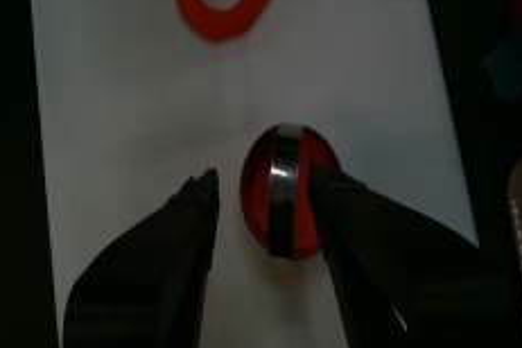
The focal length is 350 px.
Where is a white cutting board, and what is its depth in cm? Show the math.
Position in the image: (136, 105)
Edge pixels: (44, 129), (445, 96)
Size in pixels = sqrt((445 - 44)^2 + (129 - 96)^2) = 402 px
Actual size ≈ 27.7 cm
Distance = focal length * actual size / size in pixels = 350 * 27.7 / 402 = 24.1 cm
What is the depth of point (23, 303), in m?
0.254
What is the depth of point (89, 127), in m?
0.258
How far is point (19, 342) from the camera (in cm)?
25.2
